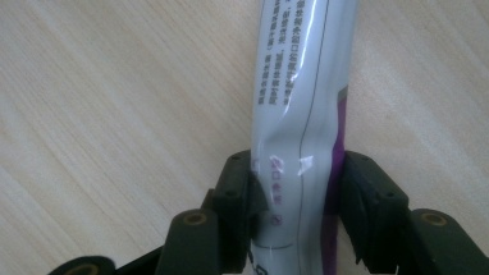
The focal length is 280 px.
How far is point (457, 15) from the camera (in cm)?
10.5
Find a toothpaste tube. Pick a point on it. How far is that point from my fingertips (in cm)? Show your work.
Where the fingertips would meet: pixel (292, 169), depth ~ 11.2 cm
Toothpaste tube: pixel (306, 27), depth ~ 7.0 cm
Forward = object depth - fingertip depth = 7.0 - 11.2 = -4.2 cm
Right of the fingertips ~ 0.0 cm
Down from the fingertips ~ -3.8 cm
Straight-line distance = sqrt(forward**2 + right**2 + down**2) = sqrt((-4.2)**2 + 0.0**2 + (-3.8)**2) = 5.7 cm
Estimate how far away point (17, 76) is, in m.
0.122
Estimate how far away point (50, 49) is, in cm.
11.9
